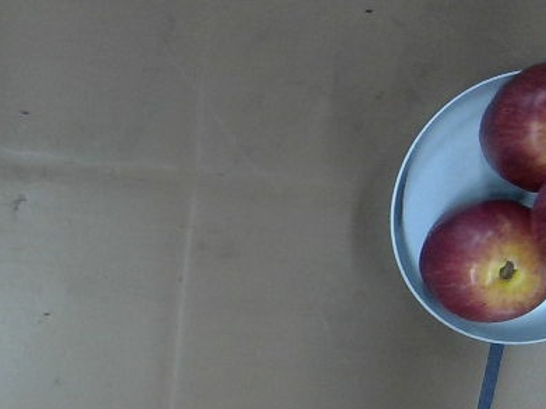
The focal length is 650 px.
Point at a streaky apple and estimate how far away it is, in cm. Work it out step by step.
Location: (485, 270)
Edges: (461, 208), (507, 319)
Span in pixels = √((507 − 461)² + (319 − 208)²) = 120 px
Real span ≈ 7.5 cm
Depth = focal length × real span ÷ span in pixels = 650 × 7.5 ÷ 120 = 40.6 cm
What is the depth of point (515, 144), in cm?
38.5
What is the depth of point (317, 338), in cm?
47.2
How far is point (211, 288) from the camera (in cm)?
46.5
